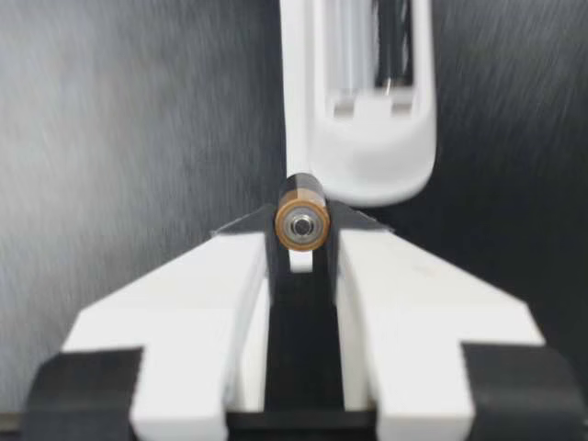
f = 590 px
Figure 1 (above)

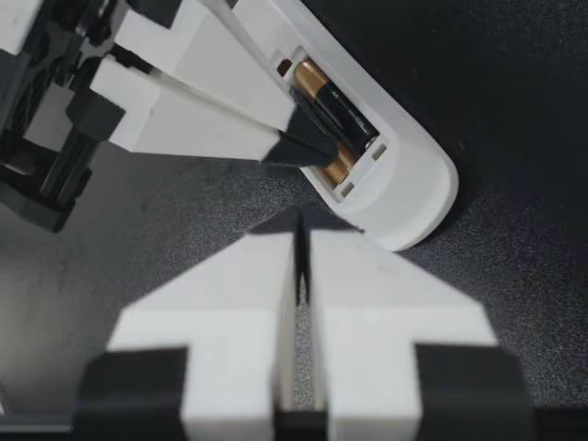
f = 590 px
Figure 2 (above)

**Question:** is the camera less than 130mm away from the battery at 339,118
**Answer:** No.

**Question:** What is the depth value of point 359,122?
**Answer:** I'd estimate 235mm.

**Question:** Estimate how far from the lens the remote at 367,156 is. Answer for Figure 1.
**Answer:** Estimated at 214mm.

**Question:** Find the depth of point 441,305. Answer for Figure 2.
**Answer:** 68mm from the camera.

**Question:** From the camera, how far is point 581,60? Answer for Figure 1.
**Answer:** It's 227mm away.

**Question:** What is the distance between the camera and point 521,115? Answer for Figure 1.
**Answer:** 228mm or so.

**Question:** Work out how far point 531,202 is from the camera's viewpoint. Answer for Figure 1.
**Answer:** Point 531,202 sits about 229mm away.

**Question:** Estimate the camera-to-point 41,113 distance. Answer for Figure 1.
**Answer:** 236mm or so.

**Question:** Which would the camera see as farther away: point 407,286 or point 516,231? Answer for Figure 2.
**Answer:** That would be point 516,231.

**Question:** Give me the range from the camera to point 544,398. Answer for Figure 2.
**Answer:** I'd say 208mm.

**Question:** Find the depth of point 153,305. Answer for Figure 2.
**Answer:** 70mm.

